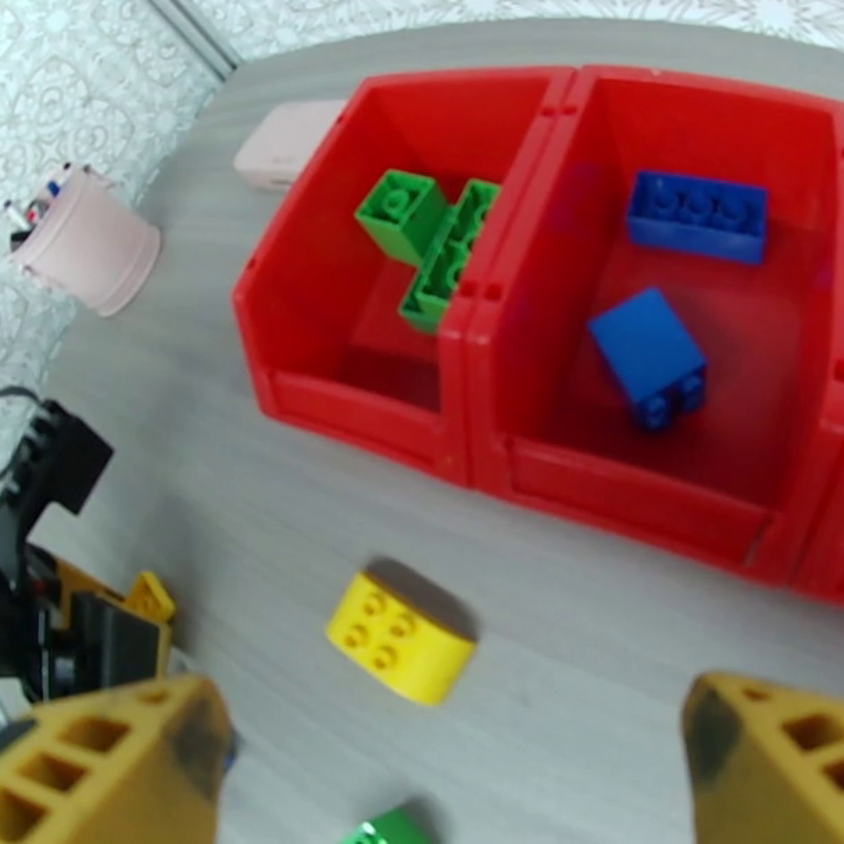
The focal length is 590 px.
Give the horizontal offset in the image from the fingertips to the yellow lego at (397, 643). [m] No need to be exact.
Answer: 0.03 left
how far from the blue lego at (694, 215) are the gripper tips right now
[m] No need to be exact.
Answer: 0.22
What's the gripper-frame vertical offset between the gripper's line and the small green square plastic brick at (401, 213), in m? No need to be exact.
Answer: 0.05 up
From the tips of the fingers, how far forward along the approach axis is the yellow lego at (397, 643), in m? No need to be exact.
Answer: 0.10
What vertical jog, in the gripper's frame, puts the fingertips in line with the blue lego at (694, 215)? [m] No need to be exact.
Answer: 0.06 up
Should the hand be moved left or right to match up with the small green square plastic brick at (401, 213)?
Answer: left
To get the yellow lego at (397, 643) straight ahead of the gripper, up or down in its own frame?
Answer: down
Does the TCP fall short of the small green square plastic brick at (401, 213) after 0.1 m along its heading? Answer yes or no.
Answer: yes
